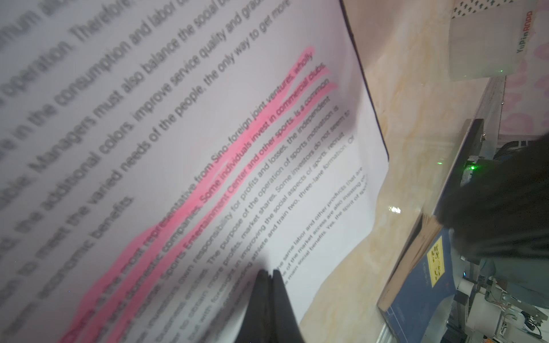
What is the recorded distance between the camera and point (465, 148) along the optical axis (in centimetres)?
30.4

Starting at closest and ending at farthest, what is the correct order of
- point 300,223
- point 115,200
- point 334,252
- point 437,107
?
point 115,200 < point 300,223 < point 334,252 < point 437,107

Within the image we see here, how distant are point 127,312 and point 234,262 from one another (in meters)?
0.04

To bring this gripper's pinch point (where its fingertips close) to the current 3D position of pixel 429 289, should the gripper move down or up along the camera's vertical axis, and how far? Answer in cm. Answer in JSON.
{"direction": "down", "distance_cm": 10.3}

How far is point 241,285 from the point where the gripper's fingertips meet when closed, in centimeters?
1.3

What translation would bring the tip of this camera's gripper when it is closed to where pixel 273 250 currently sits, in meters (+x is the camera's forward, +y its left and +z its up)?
(0.001, -0.003, 0.014)

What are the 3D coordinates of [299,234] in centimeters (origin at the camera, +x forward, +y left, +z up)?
(10.4, -1.7, -3.2)

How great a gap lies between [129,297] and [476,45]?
312 millimetres

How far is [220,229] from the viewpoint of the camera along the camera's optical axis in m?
0.07

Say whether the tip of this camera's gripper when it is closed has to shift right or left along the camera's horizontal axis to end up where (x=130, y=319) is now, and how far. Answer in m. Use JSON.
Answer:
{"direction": "left", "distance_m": 0.043}

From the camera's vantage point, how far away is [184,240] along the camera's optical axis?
0.07 metres

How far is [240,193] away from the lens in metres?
0.08

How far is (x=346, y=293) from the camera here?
0.16 meters

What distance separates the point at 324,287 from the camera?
0.14m

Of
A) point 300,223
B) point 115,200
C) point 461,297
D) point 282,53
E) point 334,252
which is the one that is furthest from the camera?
point 461,297

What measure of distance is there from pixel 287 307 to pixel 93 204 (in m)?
0.07

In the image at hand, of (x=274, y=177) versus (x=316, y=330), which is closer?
(x=274, y=177)

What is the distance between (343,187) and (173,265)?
96 millimetres

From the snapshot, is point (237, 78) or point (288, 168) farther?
point (288, 168)

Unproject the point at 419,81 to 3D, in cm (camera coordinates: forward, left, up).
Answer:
(16.6, -13.1, 7.3)

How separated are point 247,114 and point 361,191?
0.323ft

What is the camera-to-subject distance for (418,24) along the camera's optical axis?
144 millimetres

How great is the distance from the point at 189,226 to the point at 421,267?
0.28 metres

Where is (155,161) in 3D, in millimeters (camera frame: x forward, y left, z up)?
(58, 34, 3)

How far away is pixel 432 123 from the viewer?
204mm

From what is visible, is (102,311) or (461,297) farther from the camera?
(461,297)

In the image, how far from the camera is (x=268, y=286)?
0.08 metres
